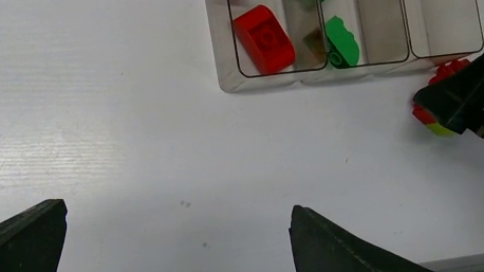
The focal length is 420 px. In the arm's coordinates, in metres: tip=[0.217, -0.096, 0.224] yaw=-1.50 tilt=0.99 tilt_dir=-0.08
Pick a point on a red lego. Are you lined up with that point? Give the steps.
Red lego: pixel (268, 46)
Going straight down, the gripper lands at: (130, 205)
Error right in the image ≈ 0.115 m
Error up in the image ≈ 0.142 m
Image right, in the arm's axes = (cos(yaw), sin(yaw)) = (cos(-1.50), sin(-1.50)) = (0.071, -0.997)
Image up, in the arm's axes = (-sin(yaw), cos(yaw)) = (0.997, 0.071)
Move = error right · image right + error up · image up = 0.115 · (0.071, -0.997) + 0.142 · (0.997, 0.071) = (0.150, -0.105) m
New position = tip + move = (0.217, -0.096) + (0.150, -0.105) = (0.367, -0.201) m
Distance to move = √(0.150² + (-0.105)²) = 0.183 m
Lined up (within 0.02 m)? 0.183 ≥ 0.02, so no
